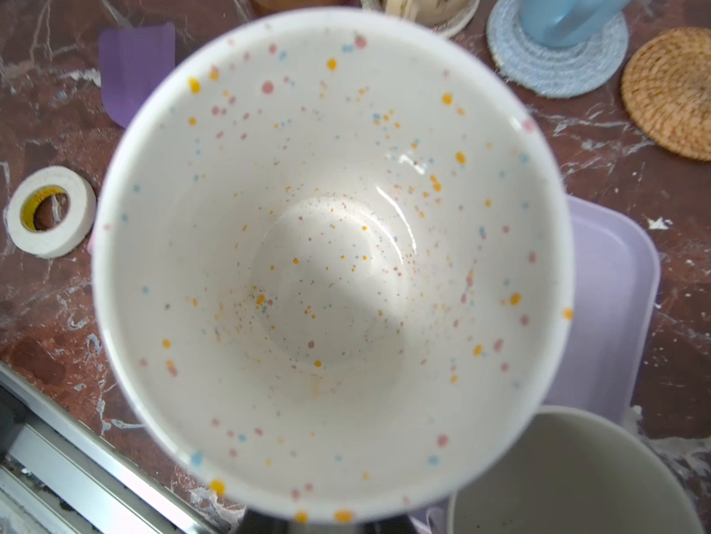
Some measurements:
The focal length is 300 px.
<question>how far apart pixel (29, 251) and pixel (627, 160)
Give it in centimetres. No need to be exact.</question>
<answer>47 cm</answer>
<question>Estimate how far pixel (605, 512) lies from pixel (602, 220) in the physical scene. Give it in centimetres. No need to be exact.</question>
<answer>17 cm</answer>
<question>Pixel (605, 512) is how far from the camera? Give it in centimetres. No need to be exact.</question>
<answer>14 cm</answer>
<question>how about pixel (29, 251), is it farther than 49 cm from the camera
Return a boolean.</question>
<answer>false</answer>
